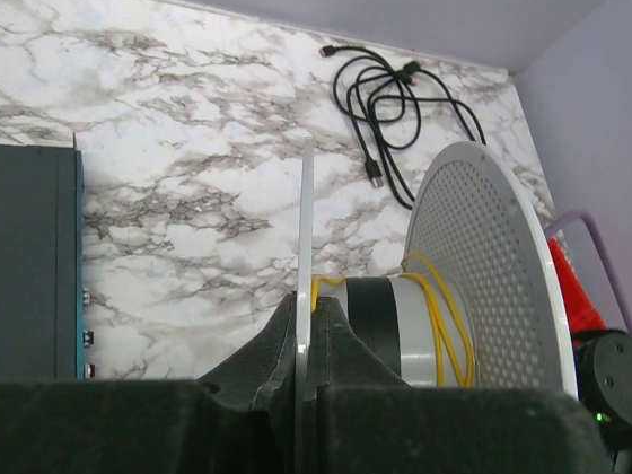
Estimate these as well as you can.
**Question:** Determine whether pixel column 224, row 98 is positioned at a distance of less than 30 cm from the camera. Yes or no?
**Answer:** no

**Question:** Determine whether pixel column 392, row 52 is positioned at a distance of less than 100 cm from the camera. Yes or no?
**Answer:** yes

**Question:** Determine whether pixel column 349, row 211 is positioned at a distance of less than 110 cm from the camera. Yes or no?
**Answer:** yes

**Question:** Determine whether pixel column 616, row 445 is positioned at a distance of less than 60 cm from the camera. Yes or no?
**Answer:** yes

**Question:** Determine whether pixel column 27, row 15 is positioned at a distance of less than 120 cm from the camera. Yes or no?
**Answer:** yes

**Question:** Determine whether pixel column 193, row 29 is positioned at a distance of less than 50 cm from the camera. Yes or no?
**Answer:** no

